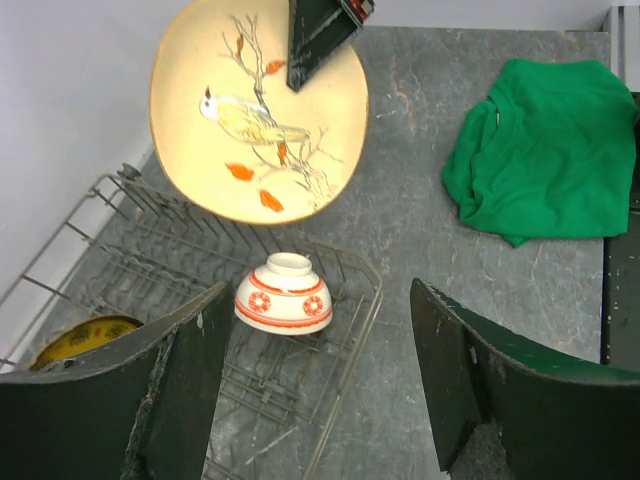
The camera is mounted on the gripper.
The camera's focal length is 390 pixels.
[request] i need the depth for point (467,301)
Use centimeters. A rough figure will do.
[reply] 46
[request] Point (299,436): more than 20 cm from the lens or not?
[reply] yep
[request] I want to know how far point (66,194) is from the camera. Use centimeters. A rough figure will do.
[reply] 59
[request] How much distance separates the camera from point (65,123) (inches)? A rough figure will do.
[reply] 23
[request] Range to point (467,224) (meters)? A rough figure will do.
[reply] 0.51
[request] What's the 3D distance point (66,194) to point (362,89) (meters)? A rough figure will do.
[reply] 0.49
